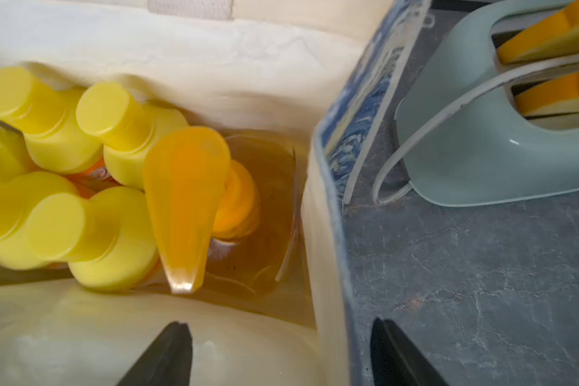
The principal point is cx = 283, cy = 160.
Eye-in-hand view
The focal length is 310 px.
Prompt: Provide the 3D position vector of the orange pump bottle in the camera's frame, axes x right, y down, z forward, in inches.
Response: [-1.2, 0.5, 4.2]

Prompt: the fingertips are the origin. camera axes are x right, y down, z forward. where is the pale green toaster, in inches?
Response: [6.5, -2.2, 4.7]

